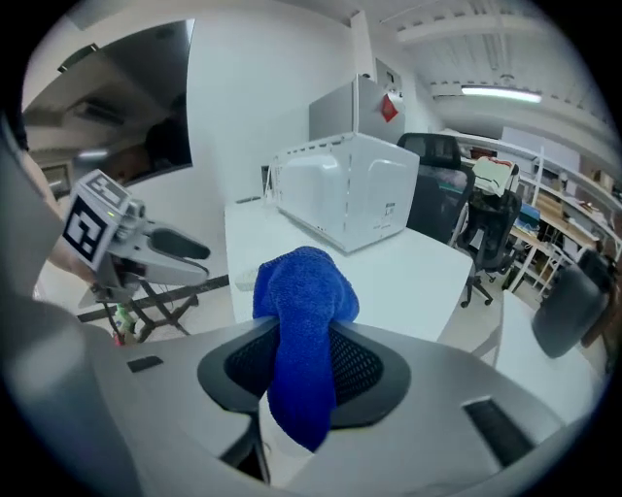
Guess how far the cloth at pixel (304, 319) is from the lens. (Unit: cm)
9.4 cm, roughly.
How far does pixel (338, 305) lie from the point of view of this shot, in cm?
Its depth is about 10.7 cm.
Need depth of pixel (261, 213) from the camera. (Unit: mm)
I'd say 668 mm.
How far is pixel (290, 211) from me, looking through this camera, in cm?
52.1 cm from the camera.
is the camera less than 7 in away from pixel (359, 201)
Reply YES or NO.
NO
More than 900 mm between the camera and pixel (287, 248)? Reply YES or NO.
NO
